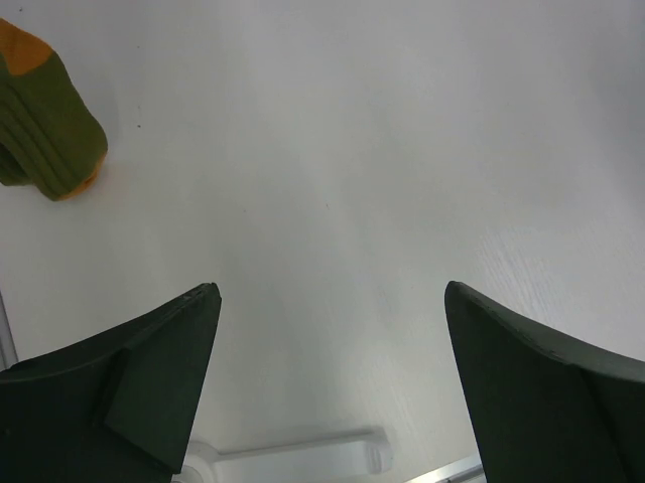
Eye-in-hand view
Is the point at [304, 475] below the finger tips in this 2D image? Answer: Yes.
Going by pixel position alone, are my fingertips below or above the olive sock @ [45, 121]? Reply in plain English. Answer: In the image, the fingertips are below the olive sock @ [45, 121].
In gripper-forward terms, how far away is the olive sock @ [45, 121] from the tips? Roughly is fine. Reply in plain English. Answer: Projected onto the approach axis, the distance from the fingertips to the olive sock @ [45, 121] comes to 18 centimeters.
